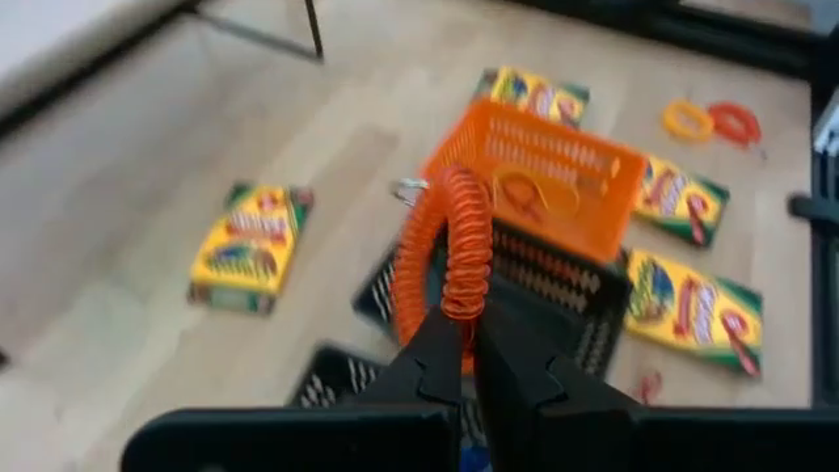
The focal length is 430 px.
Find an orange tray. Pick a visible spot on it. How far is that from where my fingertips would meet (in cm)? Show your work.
Where the fingertips would meet: at (462, 314), depth ≈ 11.0 cm
Orange tray: at (560, 176), depth ≈ 38.6 cm
Forward = object depth - fingertip depth = 38.6 - 11.0 = 27.6 cm
Right of the fingertips ≈ 11.5 cm
Down from the fingertips ≈ -7.7 cm
Distance = sqrt(forward^2 + right^2 + down^2) = sqrt(27.6^2 + 11.5^2 + (-7.7)^2) = 30.9 cm
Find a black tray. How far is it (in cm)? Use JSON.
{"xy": [566, 293], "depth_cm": 31.4}
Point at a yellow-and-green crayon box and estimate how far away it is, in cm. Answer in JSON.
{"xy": [695, 310], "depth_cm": 31.5}
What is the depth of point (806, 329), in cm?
32.2
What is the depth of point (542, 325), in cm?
32.1
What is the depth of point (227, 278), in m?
0.328
